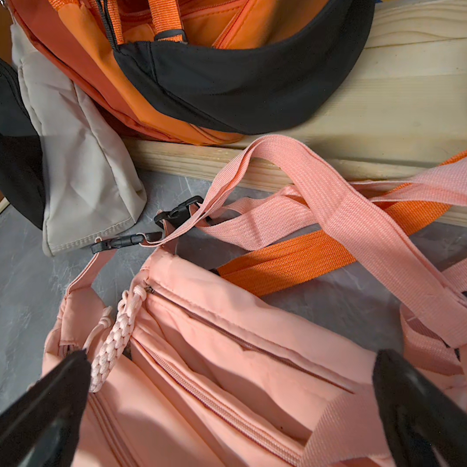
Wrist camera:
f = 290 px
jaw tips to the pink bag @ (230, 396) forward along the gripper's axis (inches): 2
